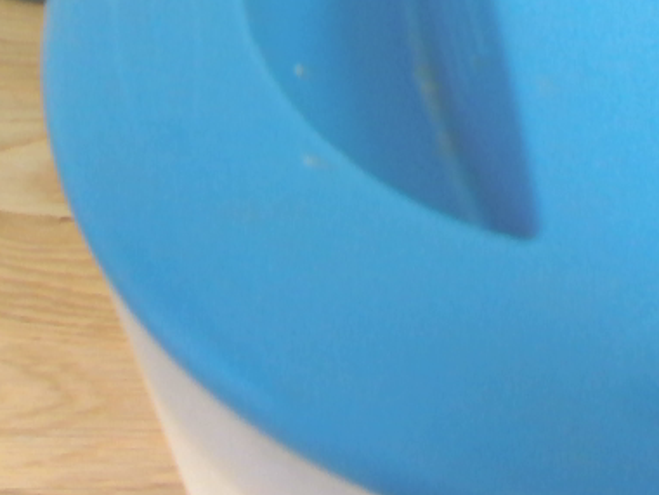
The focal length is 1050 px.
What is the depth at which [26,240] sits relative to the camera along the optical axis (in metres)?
0.365

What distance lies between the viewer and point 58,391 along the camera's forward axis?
1.125 feet

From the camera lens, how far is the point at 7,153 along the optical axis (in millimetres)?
375

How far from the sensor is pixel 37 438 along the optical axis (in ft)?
1.099

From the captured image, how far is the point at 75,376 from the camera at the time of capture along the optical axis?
13.57 inches
